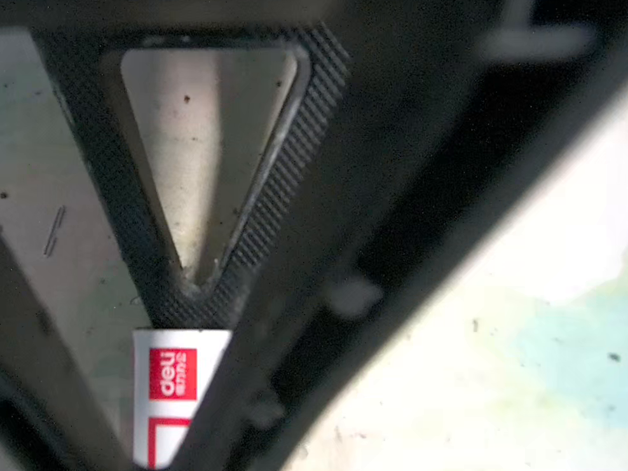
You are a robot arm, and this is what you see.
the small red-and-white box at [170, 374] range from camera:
3.2 inches.
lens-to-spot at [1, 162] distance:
3.6 inches.
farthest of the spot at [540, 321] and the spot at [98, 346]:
The spot at [540, 321].
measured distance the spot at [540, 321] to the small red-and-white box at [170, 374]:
3.4 inches.
